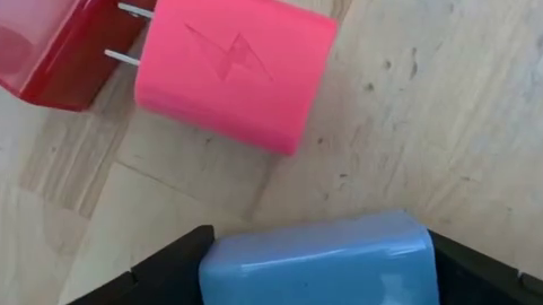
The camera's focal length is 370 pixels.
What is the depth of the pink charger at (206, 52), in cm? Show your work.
Real span ≈ 3.7 cm
Opposite edges: (147, 33), (316, 89)
Apparent span = √((316 - 147)² + (89 - 33)²) = 178 px
Depth = focal length · real span / apparent span = 370 · 3.7 / 178 = 7.7 cm
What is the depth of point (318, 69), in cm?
7.5
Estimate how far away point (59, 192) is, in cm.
11.5
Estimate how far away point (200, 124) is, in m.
0.082
